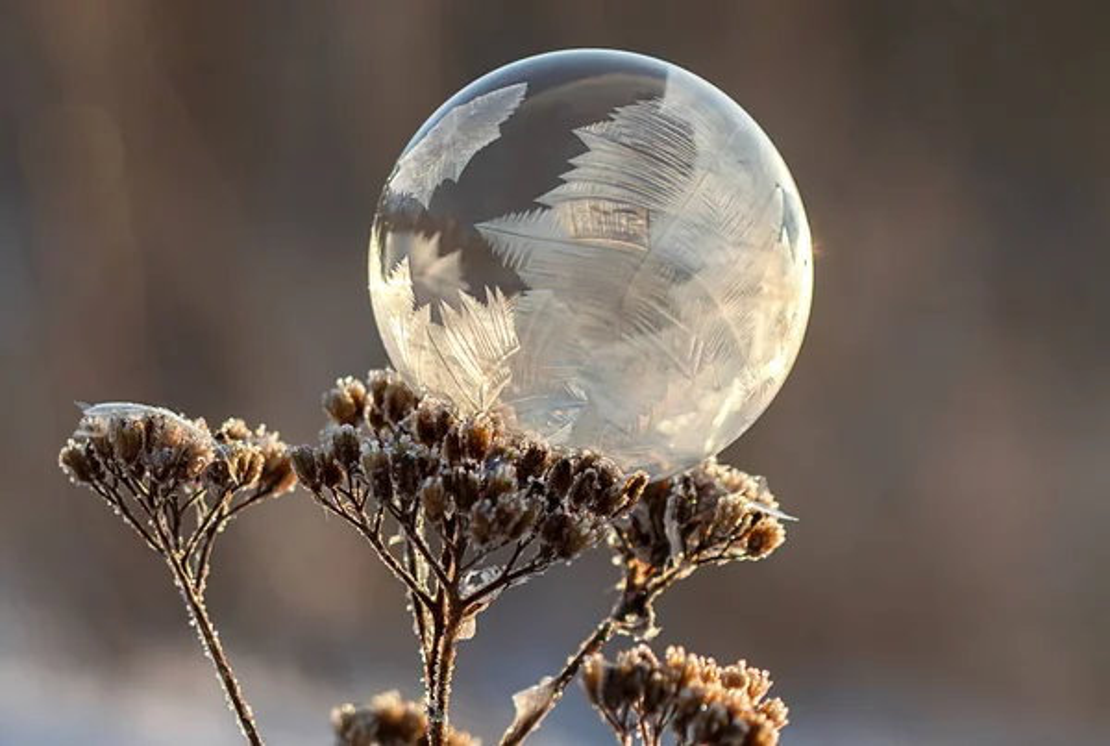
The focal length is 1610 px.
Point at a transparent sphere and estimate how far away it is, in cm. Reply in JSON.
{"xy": [596, 258], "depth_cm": 17.4}
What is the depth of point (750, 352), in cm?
17.8
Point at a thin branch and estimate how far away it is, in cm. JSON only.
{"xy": [126, 515], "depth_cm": 19.4}
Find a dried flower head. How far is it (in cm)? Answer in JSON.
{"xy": [459, 484], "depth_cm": 17.7}
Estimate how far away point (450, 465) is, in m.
0.181
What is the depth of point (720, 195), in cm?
17.6
